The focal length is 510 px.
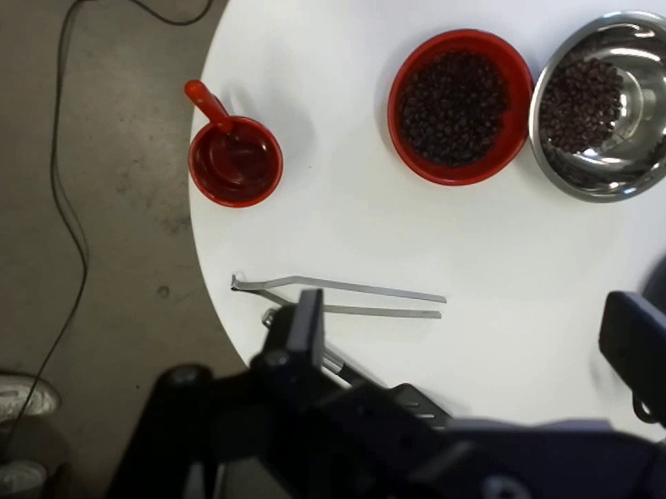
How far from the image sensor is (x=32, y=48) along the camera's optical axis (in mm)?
1228

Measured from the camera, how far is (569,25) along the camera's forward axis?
0.555 m

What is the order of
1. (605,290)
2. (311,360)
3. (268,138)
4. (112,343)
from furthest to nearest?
(112,343), (605,290), (268,138), (311,360)

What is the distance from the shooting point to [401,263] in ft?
2.102

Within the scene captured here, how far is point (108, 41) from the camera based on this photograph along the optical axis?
1.227m

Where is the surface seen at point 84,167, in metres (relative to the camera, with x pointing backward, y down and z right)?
(-1.317, -0.206, -0.620)

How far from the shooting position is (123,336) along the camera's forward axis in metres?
1.476

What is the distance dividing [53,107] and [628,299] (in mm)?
1404

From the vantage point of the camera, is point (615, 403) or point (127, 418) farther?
point (127, 418)

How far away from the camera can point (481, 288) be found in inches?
25.92

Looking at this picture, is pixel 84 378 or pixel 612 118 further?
pixel 84 378

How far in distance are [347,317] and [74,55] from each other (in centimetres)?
101.1

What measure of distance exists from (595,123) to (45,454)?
172.0cm

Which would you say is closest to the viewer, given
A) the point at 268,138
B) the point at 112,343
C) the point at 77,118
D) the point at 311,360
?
the point at 311,360

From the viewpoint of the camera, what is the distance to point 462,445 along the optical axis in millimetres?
83

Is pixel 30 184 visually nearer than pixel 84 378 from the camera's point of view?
Yes

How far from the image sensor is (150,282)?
1428 millimetres

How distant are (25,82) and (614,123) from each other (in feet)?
4.182

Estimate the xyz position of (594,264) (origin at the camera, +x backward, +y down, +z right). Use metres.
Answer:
(-0.655, 0.020, 0.347)

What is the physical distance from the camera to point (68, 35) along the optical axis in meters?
1.222

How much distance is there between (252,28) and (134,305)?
1.086 meters

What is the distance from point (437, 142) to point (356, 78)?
4.53 inches

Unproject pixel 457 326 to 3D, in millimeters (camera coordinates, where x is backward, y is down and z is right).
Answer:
(-674, 104, 168)
